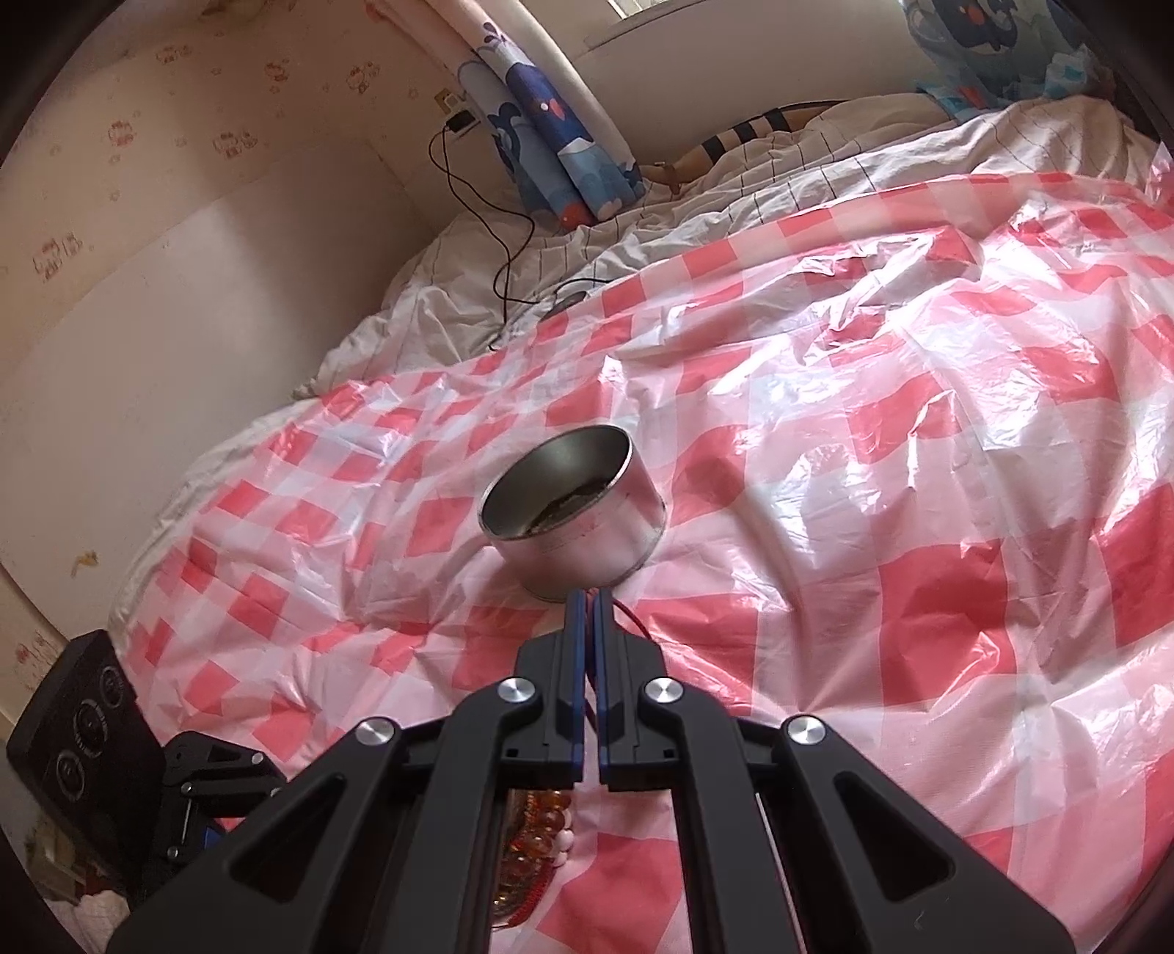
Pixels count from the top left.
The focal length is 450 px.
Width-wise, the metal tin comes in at 0.088 m.
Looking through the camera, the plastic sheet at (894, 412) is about 0.184 m away.
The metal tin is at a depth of 0.212 m.
